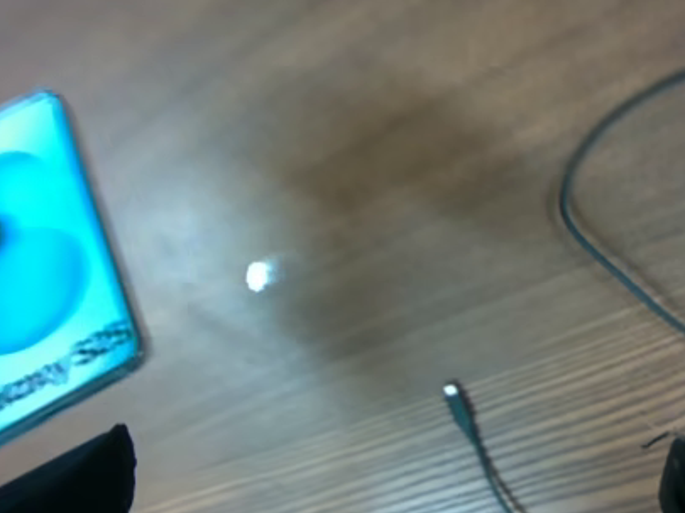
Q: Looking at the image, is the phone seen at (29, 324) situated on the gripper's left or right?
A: Left, as far as I can tell.
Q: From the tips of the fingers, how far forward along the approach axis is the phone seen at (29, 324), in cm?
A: Around 8.9 cm to go.
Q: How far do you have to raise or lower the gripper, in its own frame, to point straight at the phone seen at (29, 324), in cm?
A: Shift 2.7 cm down.
